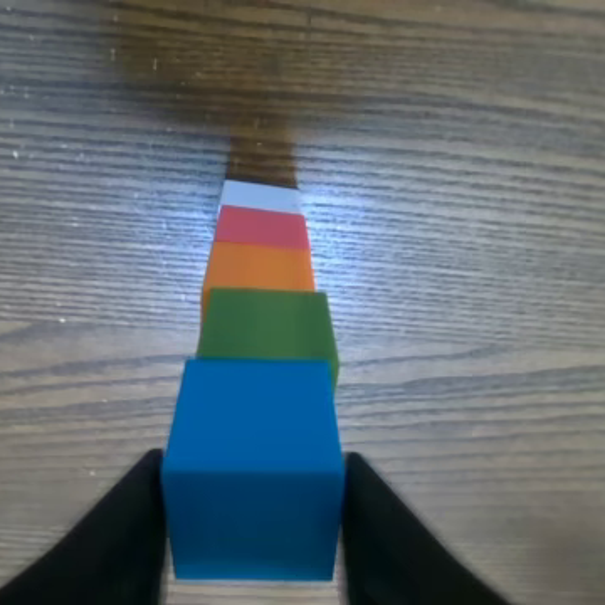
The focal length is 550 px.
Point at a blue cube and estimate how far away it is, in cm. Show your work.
Position in the image: (251, 473)
Edges: (162, 469), (343, 469)
Size in the image = 343 − 162 = 181 px
True size ≈ 2.5 cm
Distance from the camera = focal length × true size ÷ size in the image = 550 × 2.5 ÷ 181 = 7.6 cm
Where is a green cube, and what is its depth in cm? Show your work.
Position in the image: (266, 325)
Edges: (205, 313), (333, 340)
Size in the image = √((333 − 205)² + (340 − 313)²) = 131 px
True size ≈ 2.5 cm
Distance from the camera = focal length × true size ÷ size in the image = 550 × 2.5 ÷ 131 = 10.5 cm
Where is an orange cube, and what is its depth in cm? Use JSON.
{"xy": [247, 266], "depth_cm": 13.0}
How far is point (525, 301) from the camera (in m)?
0.21
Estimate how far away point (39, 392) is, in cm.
23.2
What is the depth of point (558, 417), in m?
0.23
